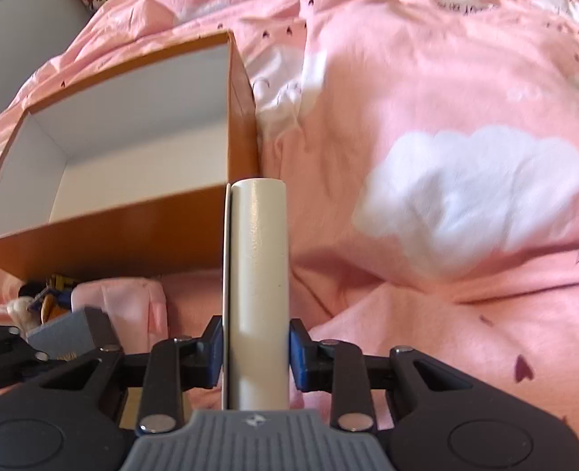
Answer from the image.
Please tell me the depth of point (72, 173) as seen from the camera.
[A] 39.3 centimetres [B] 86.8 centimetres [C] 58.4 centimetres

A

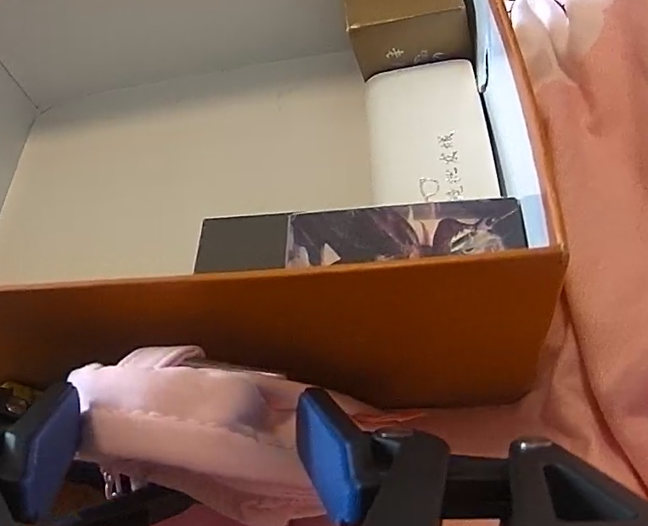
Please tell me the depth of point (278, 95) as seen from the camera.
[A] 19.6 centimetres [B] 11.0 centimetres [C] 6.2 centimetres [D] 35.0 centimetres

D

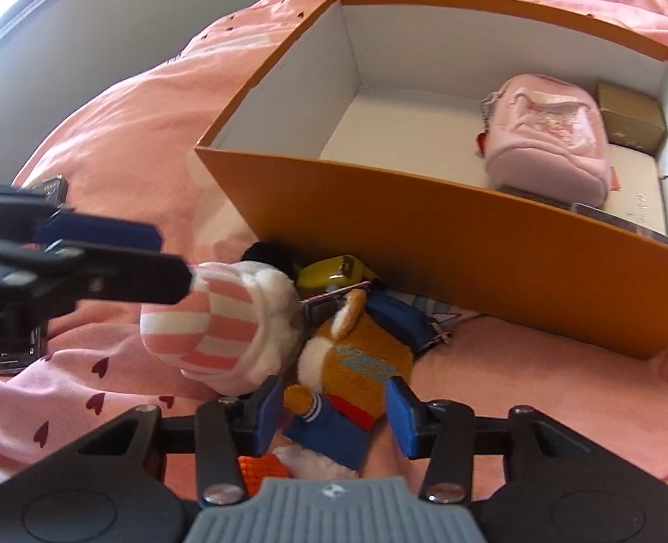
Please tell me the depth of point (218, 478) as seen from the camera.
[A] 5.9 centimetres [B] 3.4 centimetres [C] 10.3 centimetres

A

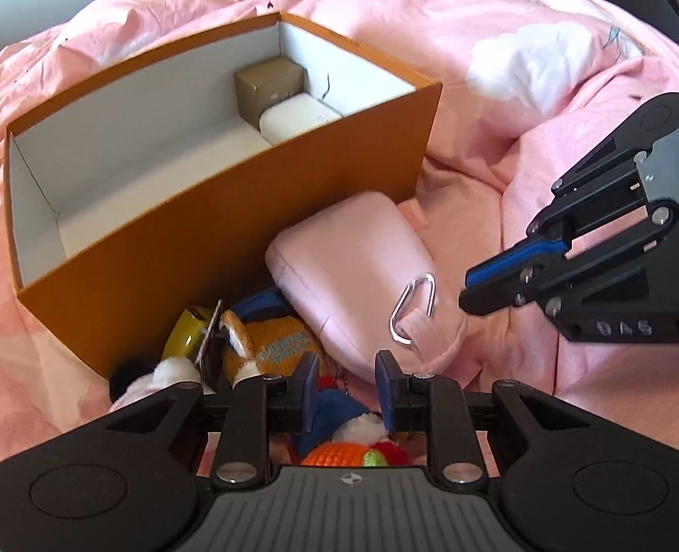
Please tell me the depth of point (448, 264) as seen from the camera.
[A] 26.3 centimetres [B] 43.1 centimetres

A

